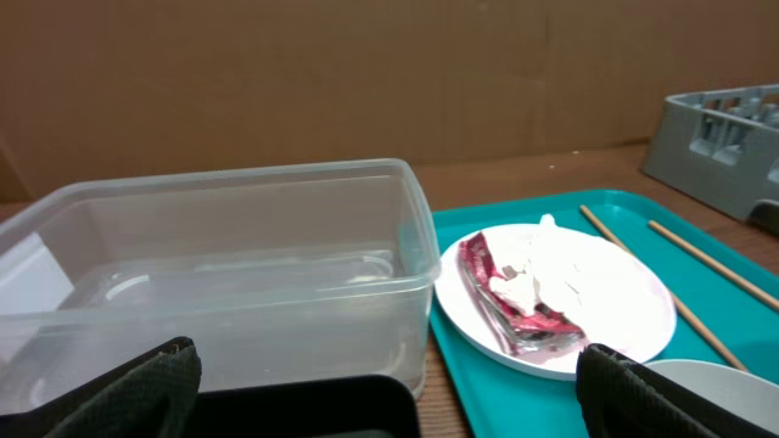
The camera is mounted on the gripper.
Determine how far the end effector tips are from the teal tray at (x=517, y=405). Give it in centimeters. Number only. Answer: 20.5
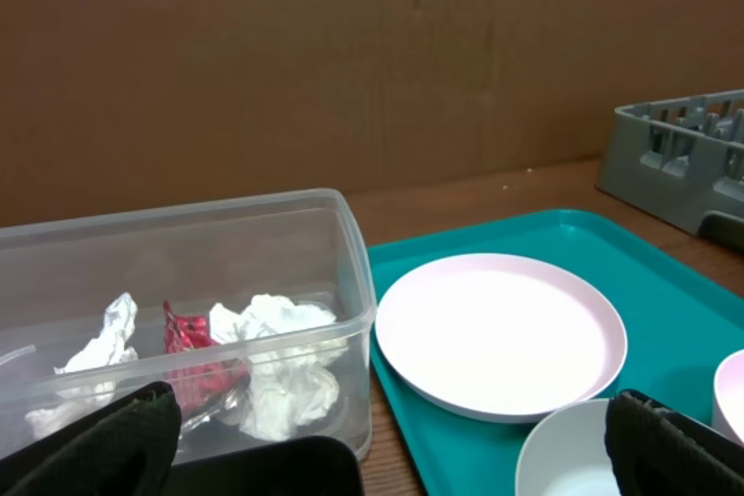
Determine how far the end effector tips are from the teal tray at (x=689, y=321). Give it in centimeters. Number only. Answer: 36.2
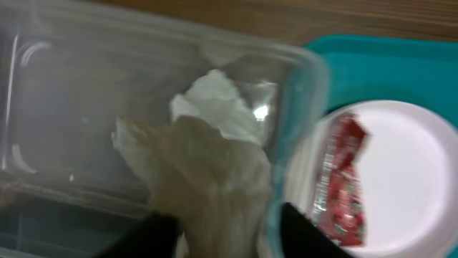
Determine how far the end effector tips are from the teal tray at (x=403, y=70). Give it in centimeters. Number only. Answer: 25.5
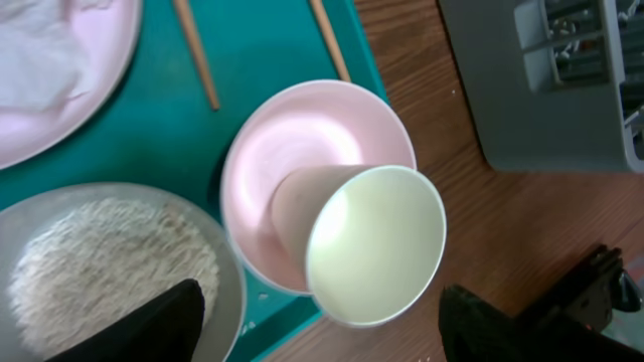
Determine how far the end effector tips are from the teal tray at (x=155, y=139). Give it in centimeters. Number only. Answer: 14.3
